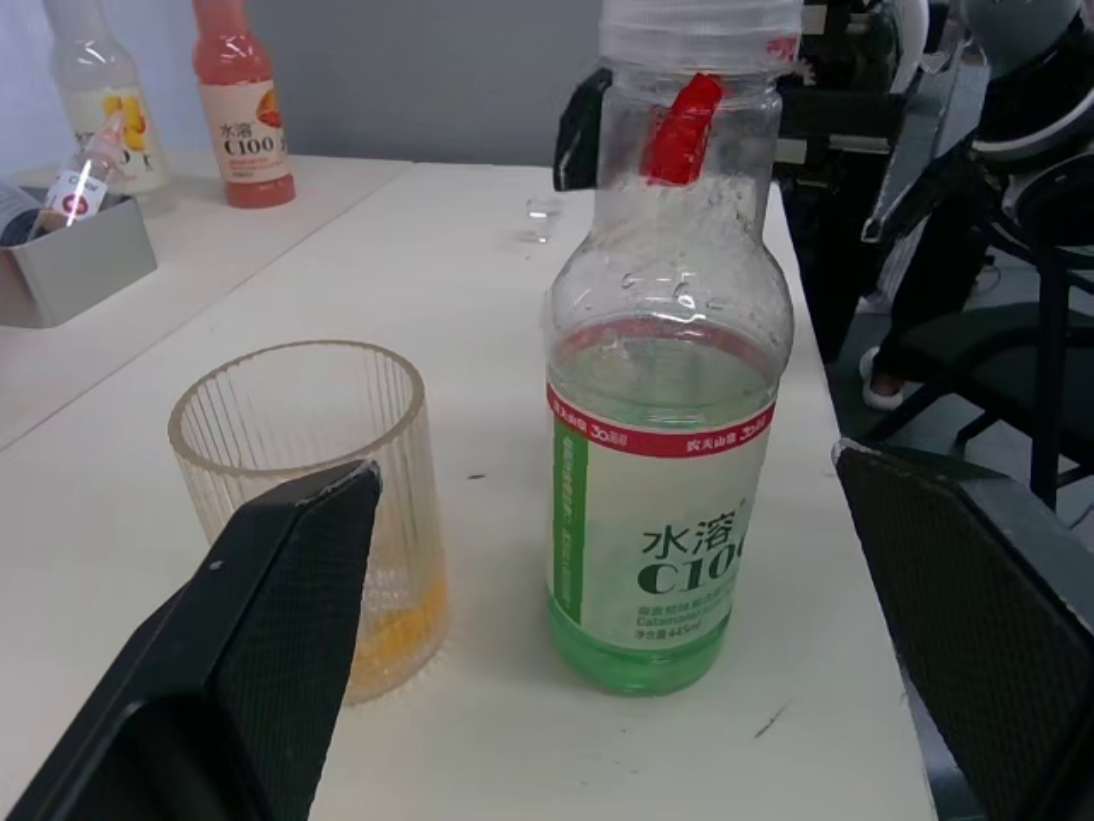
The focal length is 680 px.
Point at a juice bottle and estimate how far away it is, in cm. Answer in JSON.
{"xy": [233, 72], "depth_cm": 57.0}
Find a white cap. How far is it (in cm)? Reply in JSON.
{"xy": [689, 35], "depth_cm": 13.1}
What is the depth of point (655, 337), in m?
0.159
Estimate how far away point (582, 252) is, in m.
0.168
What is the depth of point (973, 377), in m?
1.075
